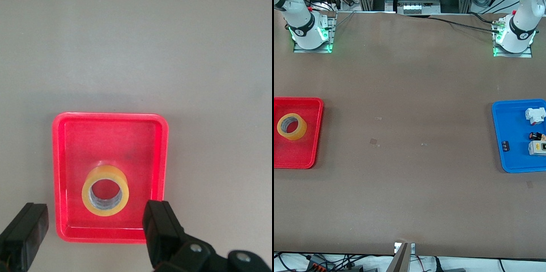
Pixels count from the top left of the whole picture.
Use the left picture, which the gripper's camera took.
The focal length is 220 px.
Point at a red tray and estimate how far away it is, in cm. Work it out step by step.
Position in the image: (70, 171)
Opposite edges: (54, 177), (165, 179)
Size in pixels = √((165 - 54)² + (179 - 177)²) = 111 px
Actual size ≈ 26.5 cm
Depth = focal length × actual size / size in pixels = 220 × 26.5 / 111 = 52.5 cm
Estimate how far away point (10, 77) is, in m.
0.507
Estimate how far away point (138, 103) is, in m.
0.515
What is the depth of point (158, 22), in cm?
47.8
